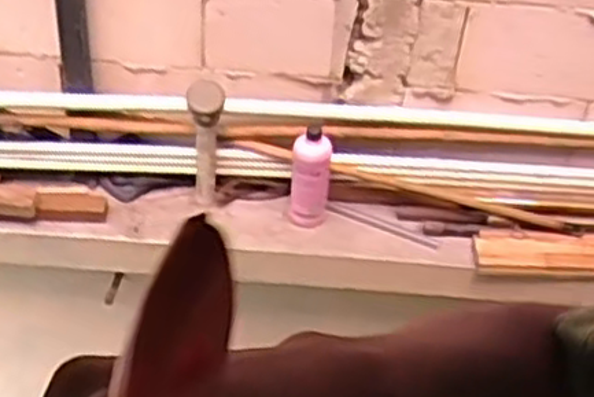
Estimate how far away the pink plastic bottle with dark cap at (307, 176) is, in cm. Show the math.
Edge pixels: (313, 124), (307, 227)
True size ≈ 22.6 cm
Size in the image = √((313 - 307)² + (227 - 124)²) = 103 px
Focal length ≈ 890 px
Depth = focal length · true size / size in the image = 890 · 22.6 / 103 = 195.3 cm
